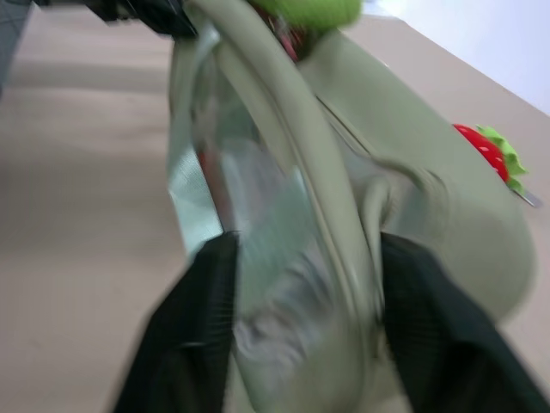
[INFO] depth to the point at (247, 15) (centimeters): 13.7
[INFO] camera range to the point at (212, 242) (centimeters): 8.7
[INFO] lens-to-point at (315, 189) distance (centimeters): 9.1
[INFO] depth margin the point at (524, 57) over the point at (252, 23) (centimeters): 43.9
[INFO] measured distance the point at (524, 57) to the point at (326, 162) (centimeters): 68.0
